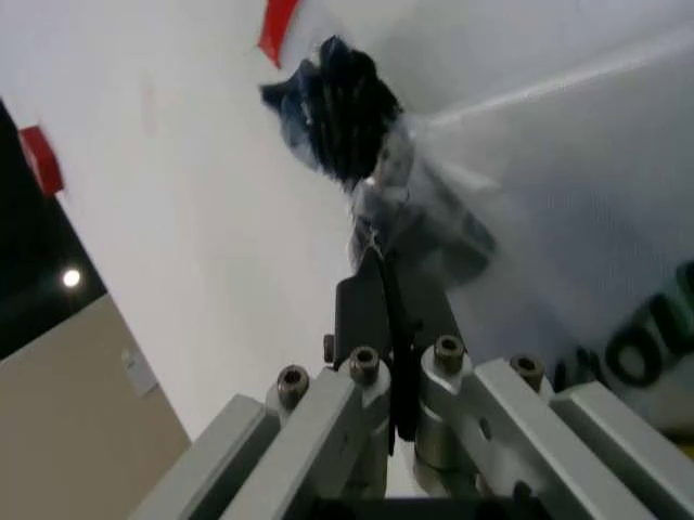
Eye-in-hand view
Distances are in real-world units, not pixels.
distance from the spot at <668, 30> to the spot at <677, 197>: 4 centimetres
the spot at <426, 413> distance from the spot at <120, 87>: 51 centimetres
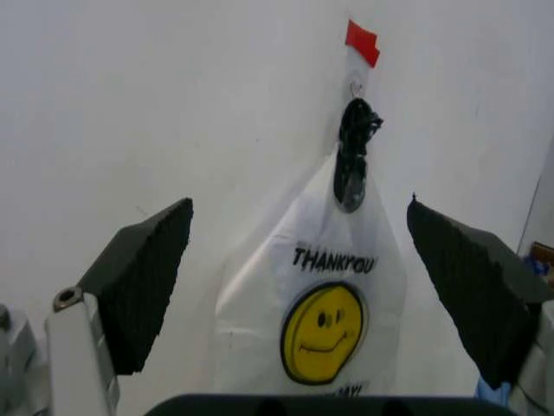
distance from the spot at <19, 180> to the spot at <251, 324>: 27 centimetres
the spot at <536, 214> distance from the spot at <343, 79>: 55 centimetres
